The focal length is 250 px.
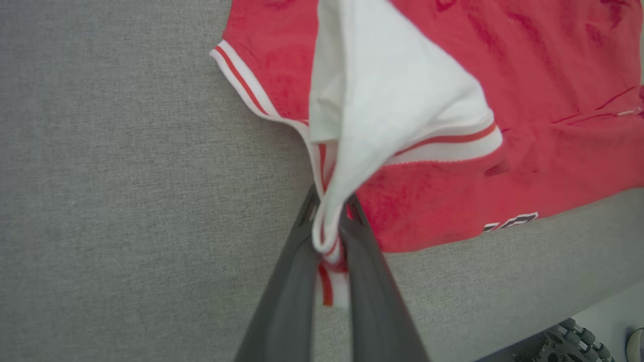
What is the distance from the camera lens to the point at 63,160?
13.0 cm

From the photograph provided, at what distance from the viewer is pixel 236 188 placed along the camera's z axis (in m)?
0.147

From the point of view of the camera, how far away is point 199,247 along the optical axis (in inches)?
5.47

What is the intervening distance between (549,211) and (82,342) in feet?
1.080

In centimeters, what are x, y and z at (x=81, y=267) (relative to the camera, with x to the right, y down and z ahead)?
(-12.9, 5.1, 12.5)

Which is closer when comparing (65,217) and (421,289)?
(65,217)

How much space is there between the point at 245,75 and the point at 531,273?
0.262 metres

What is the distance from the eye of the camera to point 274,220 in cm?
15.0

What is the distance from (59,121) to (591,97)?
1.380 ft

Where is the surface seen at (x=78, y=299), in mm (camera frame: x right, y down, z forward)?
(-129, 68, 123)

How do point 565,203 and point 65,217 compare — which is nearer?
point 65,217

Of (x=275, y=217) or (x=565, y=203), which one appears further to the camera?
(x=565, y=203)

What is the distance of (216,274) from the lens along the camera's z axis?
0.457 feet

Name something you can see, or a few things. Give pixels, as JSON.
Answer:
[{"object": "white sleeve", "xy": [382, 100]}]

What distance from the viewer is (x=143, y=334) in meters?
0.129

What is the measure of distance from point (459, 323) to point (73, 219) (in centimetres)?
25.4

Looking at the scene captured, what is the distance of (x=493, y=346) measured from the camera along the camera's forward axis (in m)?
0.181

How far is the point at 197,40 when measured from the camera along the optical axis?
0.157 m
